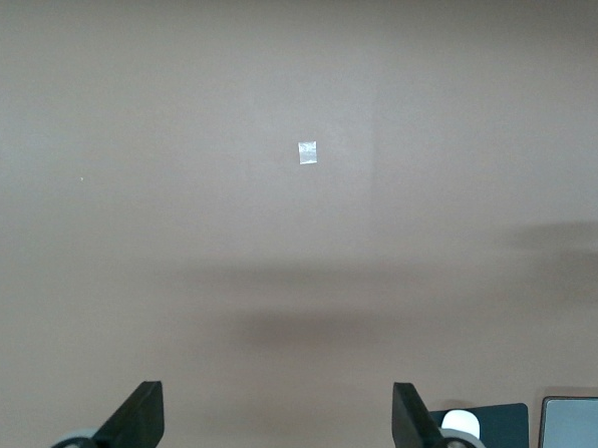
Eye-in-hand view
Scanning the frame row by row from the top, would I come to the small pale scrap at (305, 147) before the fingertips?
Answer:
yes
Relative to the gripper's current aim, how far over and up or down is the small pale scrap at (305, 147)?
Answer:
right by 1.3 centimetres; up by 16.5 centimetres
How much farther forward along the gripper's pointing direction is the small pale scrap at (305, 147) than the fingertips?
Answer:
39.9 centimetres
